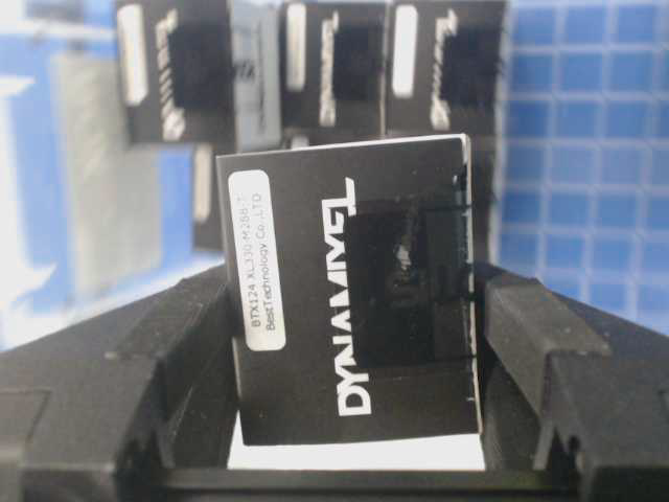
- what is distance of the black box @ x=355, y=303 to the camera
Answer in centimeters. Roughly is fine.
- Around 13 cm
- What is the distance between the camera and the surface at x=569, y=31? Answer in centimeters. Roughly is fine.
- Around 31 cm
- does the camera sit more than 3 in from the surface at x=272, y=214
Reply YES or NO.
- YES
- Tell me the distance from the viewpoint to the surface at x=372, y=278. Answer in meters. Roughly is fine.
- Around 0.13 m
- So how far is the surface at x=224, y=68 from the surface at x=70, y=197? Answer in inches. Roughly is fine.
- Around 3 in
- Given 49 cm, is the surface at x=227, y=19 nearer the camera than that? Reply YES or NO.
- YES
